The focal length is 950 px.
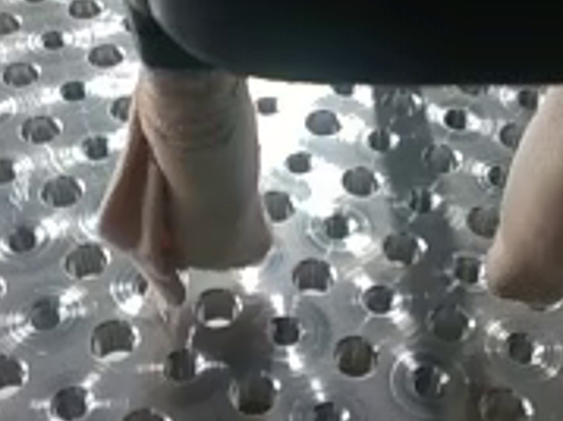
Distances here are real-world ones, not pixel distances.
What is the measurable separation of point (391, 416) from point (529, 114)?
0.089 metres

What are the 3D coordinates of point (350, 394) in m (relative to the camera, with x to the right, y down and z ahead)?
(0.012, 0.033, 0.172)

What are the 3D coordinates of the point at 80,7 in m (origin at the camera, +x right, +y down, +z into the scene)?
(-0.051, -0.052, 0.245)

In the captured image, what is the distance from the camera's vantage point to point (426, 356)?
0.177 metres

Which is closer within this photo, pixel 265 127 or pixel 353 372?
pixel 353 372

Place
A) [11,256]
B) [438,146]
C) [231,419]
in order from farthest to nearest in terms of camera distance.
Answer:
[438,146], [11,256], [231,419]

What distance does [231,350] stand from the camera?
7.00 inches

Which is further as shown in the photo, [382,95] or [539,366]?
[382,95]

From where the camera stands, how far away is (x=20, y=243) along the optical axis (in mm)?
194

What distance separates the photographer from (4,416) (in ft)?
0.553

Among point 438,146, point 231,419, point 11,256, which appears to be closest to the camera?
point 231,419

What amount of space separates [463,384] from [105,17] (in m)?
0.132

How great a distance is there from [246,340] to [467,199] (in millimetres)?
59

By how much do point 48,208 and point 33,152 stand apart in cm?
1.8

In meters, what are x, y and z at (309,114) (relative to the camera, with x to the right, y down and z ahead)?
(0.007, -0.022, 0.221)

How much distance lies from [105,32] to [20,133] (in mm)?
39

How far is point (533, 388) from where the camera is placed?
0.569 ft

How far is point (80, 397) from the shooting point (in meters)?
0.171

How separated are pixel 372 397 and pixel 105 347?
0.050m

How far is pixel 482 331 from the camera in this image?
18.2 cm

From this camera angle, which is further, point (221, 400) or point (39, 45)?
point (39, 45)

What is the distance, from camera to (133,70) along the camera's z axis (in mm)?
230

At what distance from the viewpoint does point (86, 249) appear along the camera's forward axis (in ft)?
0.632
